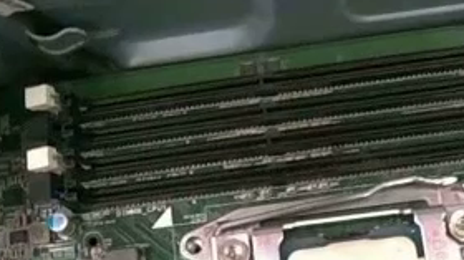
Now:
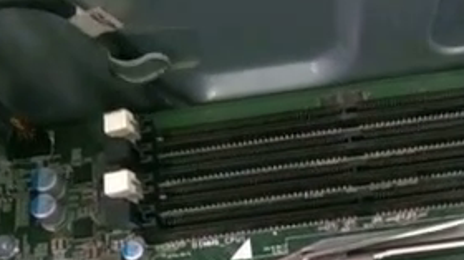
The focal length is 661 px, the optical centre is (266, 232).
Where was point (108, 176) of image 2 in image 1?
[30, 152]
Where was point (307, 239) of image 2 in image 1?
[224, 208]
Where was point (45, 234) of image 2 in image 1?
out of view
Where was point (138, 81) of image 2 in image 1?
[58, 53]
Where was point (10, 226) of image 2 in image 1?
out of view
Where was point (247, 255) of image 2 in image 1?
[168, 223]
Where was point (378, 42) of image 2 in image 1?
[293, 13]
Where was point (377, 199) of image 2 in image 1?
[290, 170]
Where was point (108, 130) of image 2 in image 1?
[29, 105]
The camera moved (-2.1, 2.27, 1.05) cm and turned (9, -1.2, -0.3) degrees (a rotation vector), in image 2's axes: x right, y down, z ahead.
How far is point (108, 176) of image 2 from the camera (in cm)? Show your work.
In image 1: (30, 152)
Lens distortion: small
With the camera's turn undone = (30, 152) rotated by (-9, 1.2, 0.3) degrees = (47, 255)
Disparity in y = 255 − 176 = 79 px
Pixels from centre = 255 − 232 = 23 px
Depth = (focal length × move down − pixels from centre × move ahead) / disparity = (661 × 2.27 − 23 × 1.05) / 79 = (1500.47 − 24.15) / 79 = 1476.32 / 79 = 18.7 cm
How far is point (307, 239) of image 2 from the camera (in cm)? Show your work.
In image 1: (224, 208)
Lens distortion: small
With the camera's turn undone = (224, 208) rotated by (-9, 1.2, 0.3) degrees = (238, 312)
Disparity in y = 312 − 239 = 73 px
Pixels from centre = 312 − 232 = 80 px
Depth = (focal length × move down − pixels from centre × move ahead) / disparity = (661 × 2.27 − 80 × 1.05) / 73 = (1500.47 − 84) / 73 = 1416.47 / 73 = 19.4 cm
